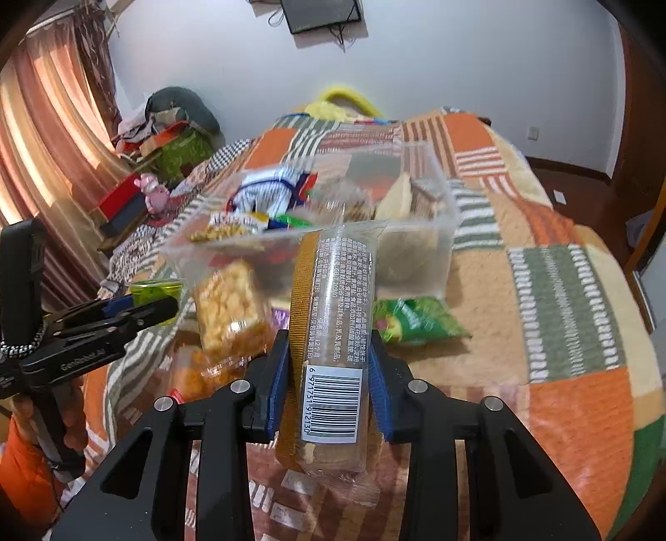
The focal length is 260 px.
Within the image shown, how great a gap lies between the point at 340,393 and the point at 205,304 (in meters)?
0.12

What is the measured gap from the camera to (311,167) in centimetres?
28.4

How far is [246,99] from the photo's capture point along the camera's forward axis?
1.33 metres

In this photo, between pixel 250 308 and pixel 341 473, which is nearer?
pixel 341 473

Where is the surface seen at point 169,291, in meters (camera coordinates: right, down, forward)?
(-0.124, 0.012, 0.177)

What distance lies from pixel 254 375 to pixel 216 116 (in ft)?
6.35

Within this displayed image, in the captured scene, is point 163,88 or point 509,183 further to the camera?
point 163,88

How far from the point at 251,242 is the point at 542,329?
22.6 cm

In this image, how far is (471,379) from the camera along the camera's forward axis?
5.42 inches

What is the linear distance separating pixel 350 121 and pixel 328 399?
84.1cm

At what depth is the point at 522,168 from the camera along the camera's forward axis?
366mm

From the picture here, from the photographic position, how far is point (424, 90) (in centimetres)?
111.5

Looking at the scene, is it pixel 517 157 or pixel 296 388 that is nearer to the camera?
pixel 296 388

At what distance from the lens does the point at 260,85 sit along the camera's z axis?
1252 millimetres

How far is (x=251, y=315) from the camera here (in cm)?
14.8

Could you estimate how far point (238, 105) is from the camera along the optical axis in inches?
53.80

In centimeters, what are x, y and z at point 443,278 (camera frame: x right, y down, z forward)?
(8.8, 0.2, 17.8)
